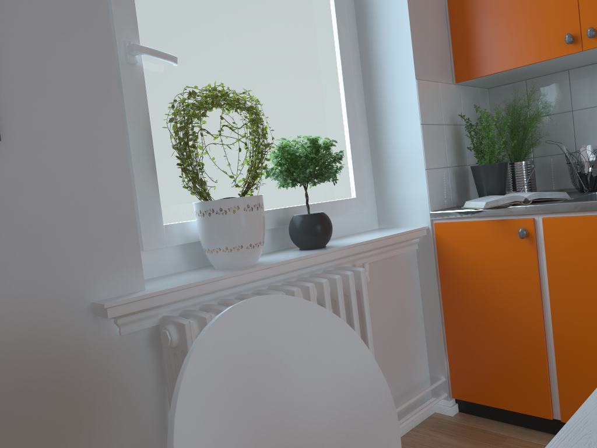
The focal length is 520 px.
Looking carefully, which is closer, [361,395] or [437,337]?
[361,395]

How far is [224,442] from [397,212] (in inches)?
71.0

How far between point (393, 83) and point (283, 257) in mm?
1001

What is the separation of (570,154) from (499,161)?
0.36m

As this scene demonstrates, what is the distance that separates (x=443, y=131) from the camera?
2261 millimetres

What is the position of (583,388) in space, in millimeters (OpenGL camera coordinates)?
(1051, -593, -1804)

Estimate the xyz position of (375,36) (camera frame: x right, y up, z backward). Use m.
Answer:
(0.40, 0.79, -2.24)

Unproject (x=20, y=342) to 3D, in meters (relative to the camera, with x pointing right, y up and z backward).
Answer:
(-0.57, -0.27, -1.12)

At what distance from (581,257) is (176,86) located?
1466 millimetres

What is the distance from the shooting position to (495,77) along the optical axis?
2.32 metres

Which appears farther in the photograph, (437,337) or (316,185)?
(437,337)

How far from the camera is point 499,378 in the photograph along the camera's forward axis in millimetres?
2018

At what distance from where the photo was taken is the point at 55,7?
47.6 inches

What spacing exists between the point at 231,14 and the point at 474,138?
1.17 m

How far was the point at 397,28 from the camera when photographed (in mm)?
2163

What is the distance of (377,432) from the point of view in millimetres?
782

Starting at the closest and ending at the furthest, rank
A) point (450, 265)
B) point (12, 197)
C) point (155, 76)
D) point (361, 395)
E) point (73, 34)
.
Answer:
point (361, 395) < point (12, 197) < point (73, 34) < point (155, 76) < point (450, 265)

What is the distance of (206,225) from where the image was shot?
1.51 m

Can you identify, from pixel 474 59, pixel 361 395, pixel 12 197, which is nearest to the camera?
pixel 361 395

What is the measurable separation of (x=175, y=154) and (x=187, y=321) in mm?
578

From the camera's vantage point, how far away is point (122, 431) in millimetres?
1274

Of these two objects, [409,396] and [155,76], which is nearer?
[155,76]

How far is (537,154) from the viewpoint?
2459mm
